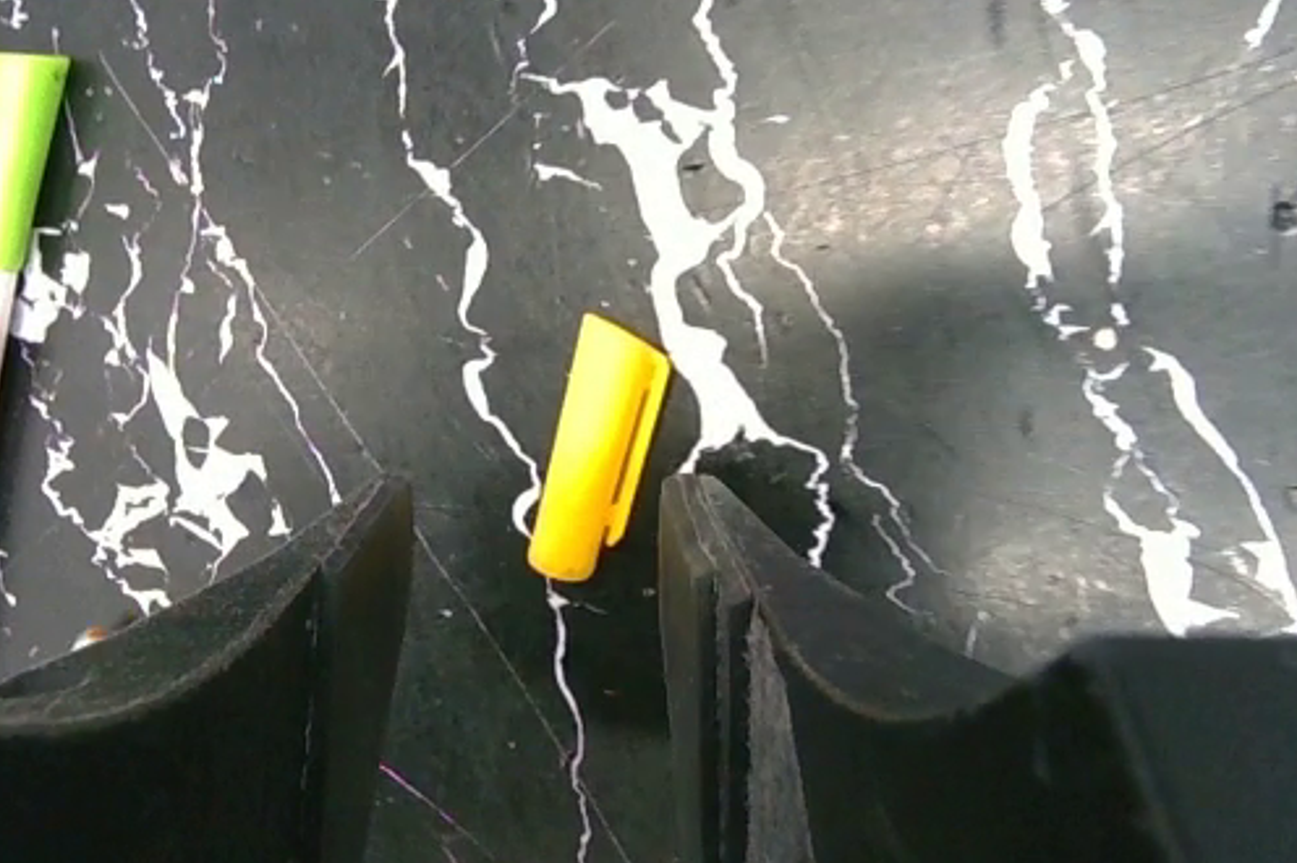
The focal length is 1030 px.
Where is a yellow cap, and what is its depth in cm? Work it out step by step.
Location: (621, 375)
Endpoints: (571, 578), (629, 333)
Size in pixels = sqrt((629 - 571)^2 + (578 - 333)^2) = 252 px
True size ≈ 4.0 cm
Distance = focal length * true size / size in pixels = 1030 * 4.0 / 252 = 16.3 cm
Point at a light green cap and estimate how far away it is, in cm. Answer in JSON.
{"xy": [9, 113], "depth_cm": 18.6}
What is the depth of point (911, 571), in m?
0.157
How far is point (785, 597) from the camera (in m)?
0.094
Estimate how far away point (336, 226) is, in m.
0.180
